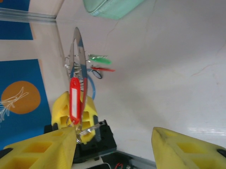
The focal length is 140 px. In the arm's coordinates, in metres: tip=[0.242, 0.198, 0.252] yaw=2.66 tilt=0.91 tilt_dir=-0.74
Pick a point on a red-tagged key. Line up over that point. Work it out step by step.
Red-tagged key: pixel (74, 98)
Going straight down, the gripper lands at: (221, 82)
Offset right in the picture ~ -0.065 m
Offset up in the picture ~ 0.006 m, after correcting for the viewing angle (in raw pixels, the point is below the landing spot)
Picture right, in the arm's axes = (cos(yaw), sin(yaw)) = (cos(2.66), sin(2.66)) = (-0.886, 0.463)
Picture up, in the arm's axes = (-sin(yaw), cos(yaw)) = (-0.463, -0.886)
Move = offset right * picture right + offset up * picture up = -0.065 * (-0.886, 0.463) + 0.006 * (-0.463, -0.886) = (0.055, -0.035) m
New position = tip + move = (0.242, 0.198) + (0.055, -0.035) = (0.297, 0.163) m
Length of the move = sqrt(0.055**2 + (-0.035)**2) = 0.065 m
Already lined up (within 0.02 m)? 0.065 >= 0.02, so no
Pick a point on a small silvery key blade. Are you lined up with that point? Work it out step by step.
Small silvery key blade: pixel (86, 130)
Going straight down, the gripper lands at: (221, 82)
Offset right in the picture ~ -0.068 m
Offset up in the picture ~ -0.039 m
Picture right, in the arm's axes = (cos(yaw), sin(yaw)) = (cos(2.66), sin(2.66)) = (-0.886, 0.463)
Picture up, in the arm's axes = (-sin(yaw), cos(yaw)) = (-0.463, -0.886)
Move = offset right * picture right + offset up * picture up = -0.068 * (-0.886, 0.463) + (-0.039) * (-0.463, -0.886) = (0.078, 0.003) m
New position = tip + move = (0.242, 0.198) + (0.078, 0.003) = (0.320, 0.201) m
Length of the move = sqrt(0.078**2 + 0.003**2) = 0.078 m
Lined up (within 0.02 m)? 0.078 >= 0.02, so no
